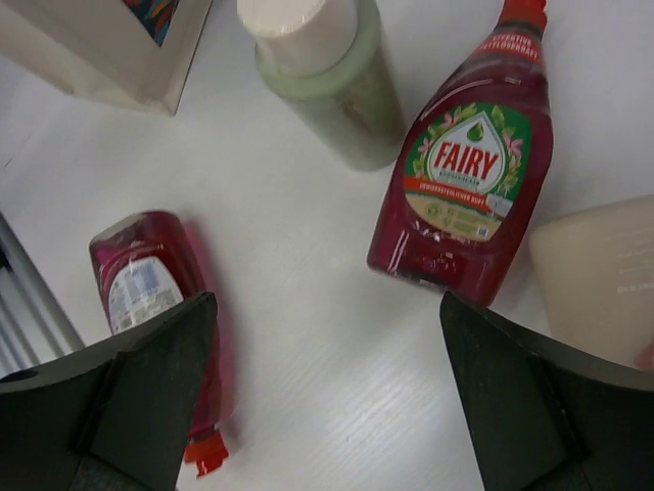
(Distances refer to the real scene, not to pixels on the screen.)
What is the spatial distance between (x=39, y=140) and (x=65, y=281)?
0.552ft

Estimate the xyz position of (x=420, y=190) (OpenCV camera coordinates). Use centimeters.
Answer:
(5.6, -3.7, 25.0)

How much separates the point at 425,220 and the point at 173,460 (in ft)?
0.604

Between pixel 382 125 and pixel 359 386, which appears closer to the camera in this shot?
pixel 382 125

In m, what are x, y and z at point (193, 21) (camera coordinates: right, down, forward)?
(-0.131, -0.217, 0.378)

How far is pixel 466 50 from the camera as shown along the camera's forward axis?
0.298m

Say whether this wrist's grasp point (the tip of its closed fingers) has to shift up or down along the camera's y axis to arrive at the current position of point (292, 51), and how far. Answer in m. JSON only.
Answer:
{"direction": "up", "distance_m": 0.108}

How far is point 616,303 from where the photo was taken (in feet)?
0.651

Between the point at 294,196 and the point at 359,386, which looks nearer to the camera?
the point at 359,386

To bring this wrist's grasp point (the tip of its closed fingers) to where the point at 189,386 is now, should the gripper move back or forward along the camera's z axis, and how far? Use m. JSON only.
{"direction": "back", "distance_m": 0.026}

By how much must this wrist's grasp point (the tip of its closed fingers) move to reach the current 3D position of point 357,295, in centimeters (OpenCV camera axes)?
(2.1, 1.5, 15.2)

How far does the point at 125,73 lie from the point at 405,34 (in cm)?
23.2

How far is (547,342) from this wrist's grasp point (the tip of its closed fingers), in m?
0.076

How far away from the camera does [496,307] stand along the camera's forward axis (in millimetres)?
269

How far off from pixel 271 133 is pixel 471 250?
0.656 feet

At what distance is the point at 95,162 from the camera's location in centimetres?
40.7

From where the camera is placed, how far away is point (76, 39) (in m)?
0.283

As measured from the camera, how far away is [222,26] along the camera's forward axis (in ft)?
1.237

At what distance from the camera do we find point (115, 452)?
8.1cm

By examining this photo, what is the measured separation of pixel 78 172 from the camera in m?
0.414

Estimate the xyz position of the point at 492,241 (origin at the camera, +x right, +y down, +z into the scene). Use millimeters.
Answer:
(94, -5, 234)

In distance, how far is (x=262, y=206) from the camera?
0.338 m

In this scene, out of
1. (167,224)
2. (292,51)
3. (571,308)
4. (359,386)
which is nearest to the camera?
(292,51)

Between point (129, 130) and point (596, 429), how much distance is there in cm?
44.1

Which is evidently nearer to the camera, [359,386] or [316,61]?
[316,61]

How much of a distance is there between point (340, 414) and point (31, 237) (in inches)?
14.85

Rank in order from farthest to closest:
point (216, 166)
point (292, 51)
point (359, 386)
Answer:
1. point (216, 166)
2. point (359, 386)
3. point (292, 51)
